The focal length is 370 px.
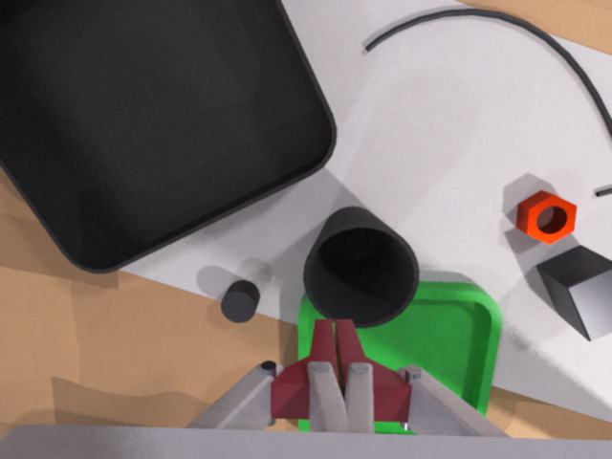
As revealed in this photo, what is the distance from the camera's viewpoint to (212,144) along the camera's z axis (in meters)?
0.28

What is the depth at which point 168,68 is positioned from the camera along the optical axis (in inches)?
10.31

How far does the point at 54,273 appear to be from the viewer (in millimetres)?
319

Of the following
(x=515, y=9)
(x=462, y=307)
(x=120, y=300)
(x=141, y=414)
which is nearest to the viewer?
(x=515, y=9)

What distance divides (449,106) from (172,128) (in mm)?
199

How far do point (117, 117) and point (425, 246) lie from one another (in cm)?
25.1

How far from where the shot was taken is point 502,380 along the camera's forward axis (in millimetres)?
324

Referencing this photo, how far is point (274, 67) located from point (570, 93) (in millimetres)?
202

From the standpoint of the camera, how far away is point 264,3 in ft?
0.81

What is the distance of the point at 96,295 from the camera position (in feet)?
1.06

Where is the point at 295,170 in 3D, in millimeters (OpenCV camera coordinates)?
(-8, -44, 277)

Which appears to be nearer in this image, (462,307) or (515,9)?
(515,9)

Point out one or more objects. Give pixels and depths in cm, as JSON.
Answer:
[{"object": "tray", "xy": [153, 118], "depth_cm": 27.2}, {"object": "cap", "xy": [240, 301], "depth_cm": 29.2}, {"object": "block", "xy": [580, 290], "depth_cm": 25.3}, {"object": "nut", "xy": [557, 223], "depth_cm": 27.3}, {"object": "cup", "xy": [360, 270], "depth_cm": 28.2}]

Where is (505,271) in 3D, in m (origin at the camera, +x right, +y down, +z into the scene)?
(0.157, 0.033, 0.295)

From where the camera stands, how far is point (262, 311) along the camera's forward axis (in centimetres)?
31.8

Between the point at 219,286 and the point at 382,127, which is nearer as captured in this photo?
the point at 382,127

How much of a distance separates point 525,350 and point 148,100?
0.36m

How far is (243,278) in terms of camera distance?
31.0 cm
